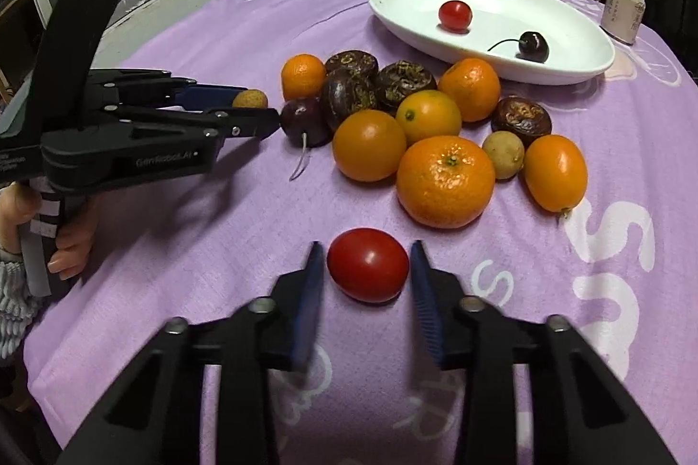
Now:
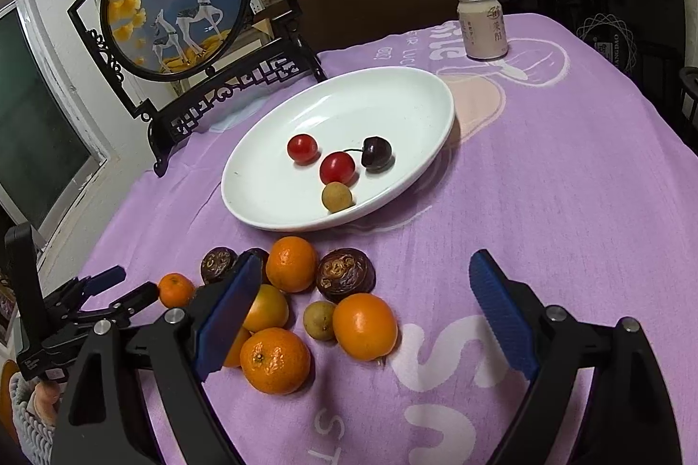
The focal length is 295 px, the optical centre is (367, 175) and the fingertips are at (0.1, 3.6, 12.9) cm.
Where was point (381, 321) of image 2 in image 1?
[583, 167]
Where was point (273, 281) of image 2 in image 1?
[453, 94]
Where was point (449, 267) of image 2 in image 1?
[608, 159]
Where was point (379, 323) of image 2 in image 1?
[583, 168]
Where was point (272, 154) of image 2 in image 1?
[412, 8]
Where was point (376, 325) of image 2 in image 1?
[577, 169]
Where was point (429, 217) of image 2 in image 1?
[586, 117]
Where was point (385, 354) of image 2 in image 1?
[568, 210]
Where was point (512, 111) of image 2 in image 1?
[640, 82]
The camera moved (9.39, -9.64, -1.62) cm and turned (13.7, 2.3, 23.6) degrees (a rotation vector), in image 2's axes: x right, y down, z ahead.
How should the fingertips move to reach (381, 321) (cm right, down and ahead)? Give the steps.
Match in image 1: (583, 167)
Lens distortion: too large to triangulate
Depth ≈ 14.4 cm
Right of the camera ≈ 0.7 cm
Down from the camera ≈ 7.8 cm
From the fingertips = (right, down, depth) - fingertips = (0.7, 7.8, 14.4) - (0.1, 3.6, 12.9) = (0.6, 4.2, 1.5) cm
Is that point where the fingertips would close? no
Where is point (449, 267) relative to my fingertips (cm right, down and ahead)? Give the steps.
Match in image 1: (608, 159)
Lens distortion: too large to triangulate
Depth ≈ 17.8 cm
Right of the camera ≈ 5.3 cm
Down from the camera ≈ 5.9 cm
From the fingertips = (right, down, depth) - fingertips = (5.3, 5.9, 17.8) - (0.1, 3.6, 12.9) = (5.2, 2.3, 4.9) cm
Is that point where the fingertips would close? no
